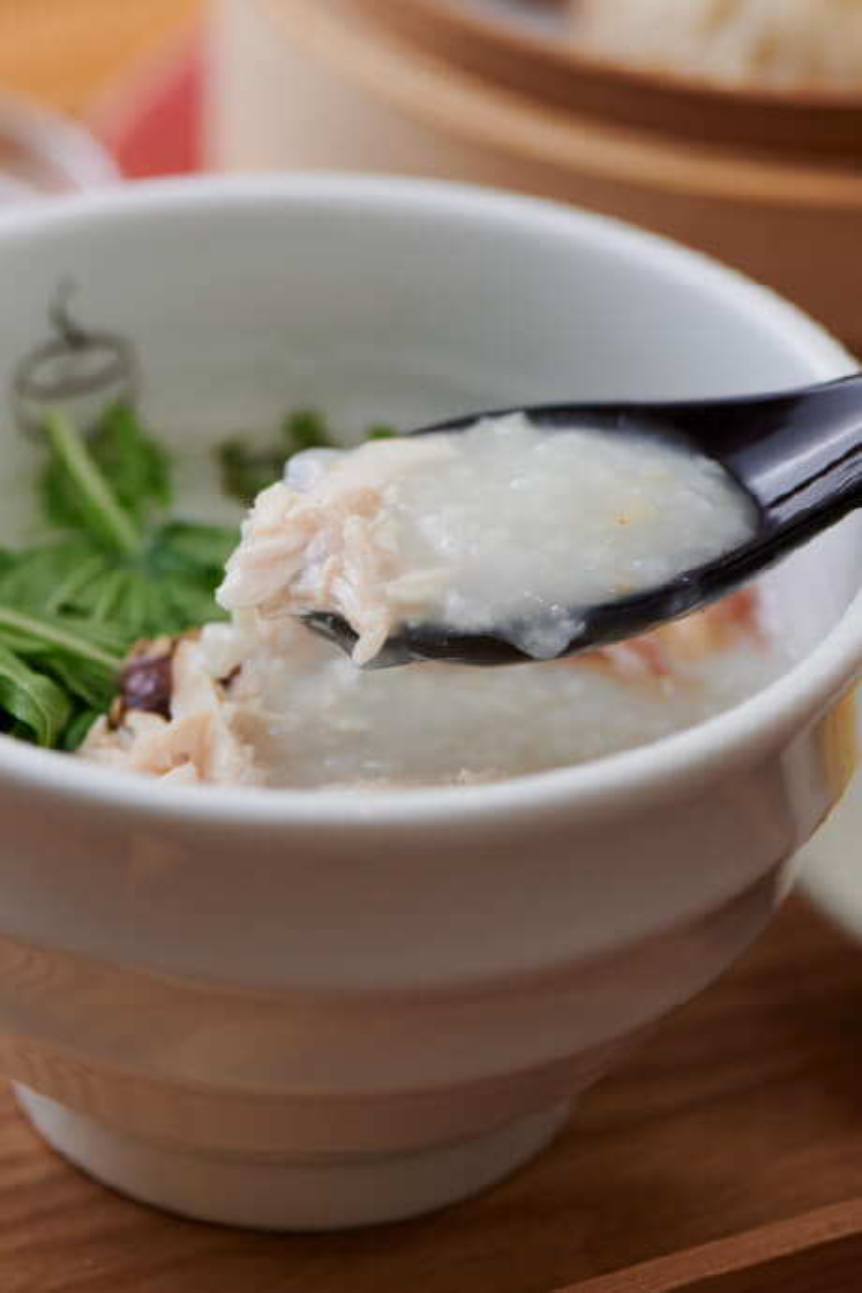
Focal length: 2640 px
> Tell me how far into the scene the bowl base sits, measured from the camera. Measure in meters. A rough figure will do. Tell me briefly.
Roughly 0.35 metres from the viewpoint.
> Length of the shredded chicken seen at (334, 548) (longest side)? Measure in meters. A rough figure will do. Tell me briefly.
Best guess, 0.04 metres.
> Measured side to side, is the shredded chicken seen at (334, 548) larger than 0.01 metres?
Yes.
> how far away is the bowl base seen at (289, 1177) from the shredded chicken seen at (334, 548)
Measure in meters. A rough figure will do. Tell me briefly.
Roughly 0.08 metres in a straight line.
